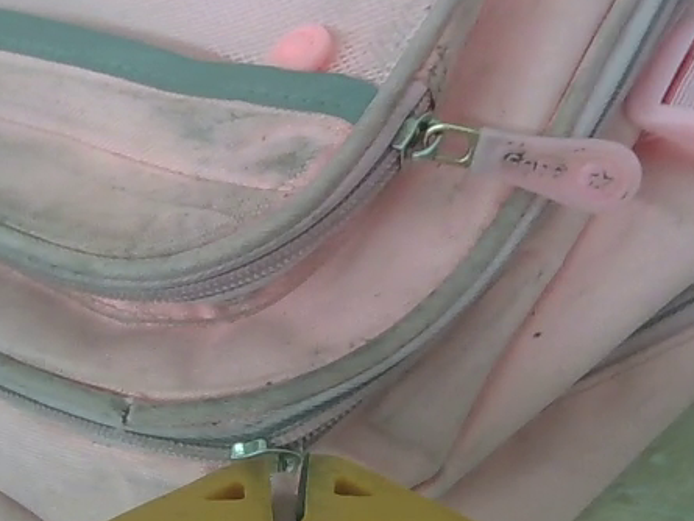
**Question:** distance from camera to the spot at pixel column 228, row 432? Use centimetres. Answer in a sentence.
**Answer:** The estimated depth of the spot at pixel column 228, row 432 from the camera is 10.7 centimetres.

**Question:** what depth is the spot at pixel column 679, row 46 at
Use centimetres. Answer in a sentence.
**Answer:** Seen from the camera, the spot at pixel column 679, row 46 lies at a depth of 12.5 centimetres.

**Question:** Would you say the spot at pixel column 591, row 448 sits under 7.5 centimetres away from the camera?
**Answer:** No.

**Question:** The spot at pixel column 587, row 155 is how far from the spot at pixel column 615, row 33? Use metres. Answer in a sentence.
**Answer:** The distance separating the spot at pixel column 615, row 33 and the spot at pixel column 587, row 155 is roughly 0.031 metres.

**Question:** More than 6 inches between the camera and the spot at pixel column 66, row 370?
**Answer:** No.

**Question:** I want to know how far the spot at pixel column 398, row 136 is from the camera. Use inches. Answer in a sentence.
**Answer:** From the lens, the spot at pixel column 398, row 136 is about 4.4 inches away.

